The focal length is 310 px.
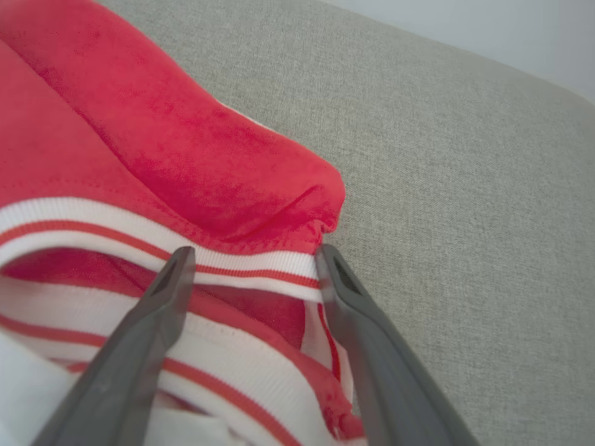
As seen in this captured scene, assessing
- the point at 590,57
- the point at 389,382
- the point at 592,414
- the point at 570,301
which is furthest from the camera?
the point at 590,57

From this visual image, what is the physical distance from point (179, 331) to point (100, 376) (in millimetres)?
28

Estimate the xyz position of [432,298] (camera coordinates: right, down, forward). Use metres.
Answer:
(0.062, 0.035, 0.143)

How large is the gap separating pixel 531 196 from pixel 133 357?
228 mm

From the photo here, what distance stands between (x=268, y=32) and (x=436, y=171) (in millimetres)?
136

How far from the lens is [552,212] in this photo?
0.195 meters

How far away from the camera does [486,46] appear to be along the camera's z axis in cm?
40.4

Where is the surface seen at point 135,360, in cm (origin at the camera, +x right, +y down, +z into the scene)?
(-3.7, 3.1, 6.3)

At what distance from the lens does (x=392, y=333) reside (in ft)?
0.247

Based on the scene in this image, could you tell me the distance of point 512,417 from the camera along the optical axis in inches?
5.20

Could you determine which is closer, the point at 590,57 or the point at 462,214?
the point at 462,214

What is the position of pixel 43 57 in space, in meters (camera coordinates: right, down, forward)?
(-0.097, -0.064, 0.108)

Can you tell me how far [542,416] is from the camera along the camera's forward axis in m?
0.136

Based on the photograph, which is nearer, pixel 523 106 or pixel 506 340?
pixel 506 340

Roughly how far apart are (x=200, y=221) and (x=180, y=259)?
0.072ft

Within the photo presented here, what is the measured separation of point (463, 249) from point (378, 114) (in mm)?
90

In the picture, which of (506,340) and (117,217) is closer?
(117,217)

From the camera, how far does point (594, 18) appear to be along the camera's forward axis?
0.371 metres

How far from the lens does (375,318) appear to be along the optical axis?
0.260 ft

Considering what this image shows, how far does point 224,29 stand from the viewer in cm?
19.1

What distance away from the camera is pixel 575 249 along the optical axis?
18.8 centimetres

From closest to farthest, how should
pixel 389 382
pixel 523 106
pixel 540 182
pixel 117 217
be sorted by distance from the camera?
pixel 389 382, pixel 117 217, pixel 540 182, pixel 523 106
